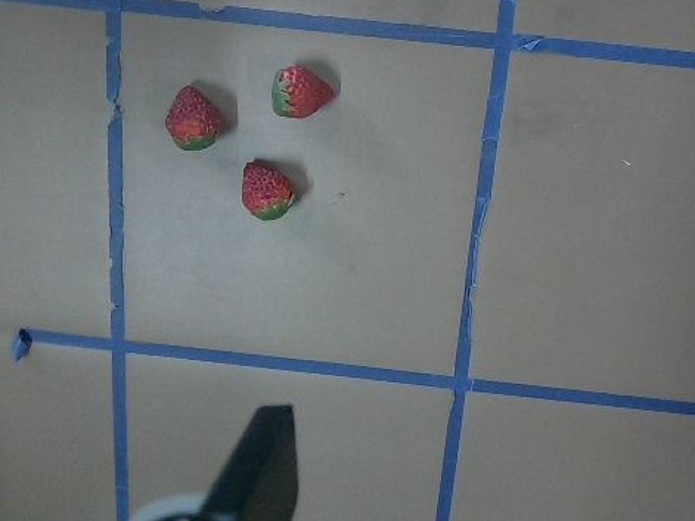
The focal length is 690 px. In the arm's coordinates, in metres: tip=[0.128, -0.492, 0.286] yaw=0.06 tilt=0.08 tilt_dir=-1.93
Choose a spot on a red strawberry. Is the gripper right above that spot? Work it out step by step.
Red strawberry: at (300, 93)
Where the gripper would land: (485, 179)
Gap right in the image ≈ -0.109 m
Gap up in the image ≈ 0.061 m
Image right, in the arm's axes = (cos(yaw), sin(yaw)) = (cos(0.06), sin(0.06)) = (0.998, 0.060)
Image up, in the arm's axes = (-sin(yaw), cos(yaw)) = (-0.060, 0.998)
Move = gap right × image right + gap up × image up = -0.109 × (0.998, 0.060) + 0.061 × (-0.060, 0.998) = (-0.112, 0.054) m
Goal = tip + move = (0.128, -0.492) + (-0.112, 0.054) = (0.016, -0.438) m
Length of the move = √((-0.112)² + 0.054²) = 0.124 m
Lined up (within 0.02 m)? 0.124 ≥ 0.02, so no
